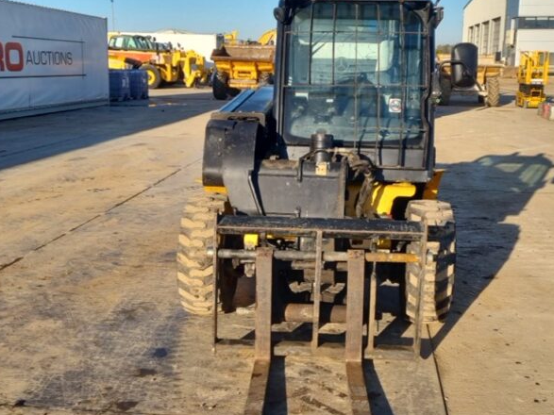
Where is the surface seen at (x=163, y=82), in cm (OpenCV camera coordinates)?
(-665, -734, 4111)

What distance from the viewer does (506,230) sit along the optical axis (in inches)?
330

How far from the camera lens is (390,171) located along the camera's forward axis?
5347 mm

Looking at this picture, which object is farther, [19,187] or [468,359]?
[19,187]

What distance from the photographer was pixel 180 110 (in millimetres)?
26326

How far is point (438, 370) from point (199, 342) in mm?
1661

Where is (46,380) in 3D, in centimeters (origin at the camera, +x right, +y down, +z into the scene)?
(-144, 108, 438)

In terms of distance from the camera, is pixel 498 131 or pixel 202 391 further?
pixel 498 131

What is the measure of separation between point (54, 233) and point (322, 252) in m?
4.64

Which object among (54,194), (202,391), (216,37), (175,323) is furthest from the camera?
(216,37)

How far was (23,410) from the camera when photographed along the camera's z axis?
4.01 m

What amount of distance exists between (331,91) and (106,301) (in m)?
2.54

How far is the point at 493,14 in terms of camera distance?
7384 centimetres

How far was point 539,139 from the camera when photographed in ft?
59.3

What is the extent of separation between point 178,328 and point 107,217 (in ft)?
13.0

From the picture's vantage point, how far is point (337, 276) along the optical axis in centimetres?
494

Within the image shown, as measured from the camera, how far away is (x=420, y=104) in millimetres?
5534

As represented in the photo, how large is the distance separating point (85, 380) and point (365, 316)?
1.93m

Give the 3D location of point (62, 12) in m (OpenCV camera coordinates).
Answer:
(-7.32, -6.67, 24.02)

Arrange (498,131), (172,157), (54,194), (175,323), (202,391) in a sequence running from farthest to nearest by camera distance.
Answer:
(498,131), (172,157), (54,194), (175,323), (202,391)

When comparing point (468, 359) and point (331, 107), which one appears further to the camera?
point (331, 107)

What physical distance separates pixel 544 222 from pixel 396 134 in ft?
14.0

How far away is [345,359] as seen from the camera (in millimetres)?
4466
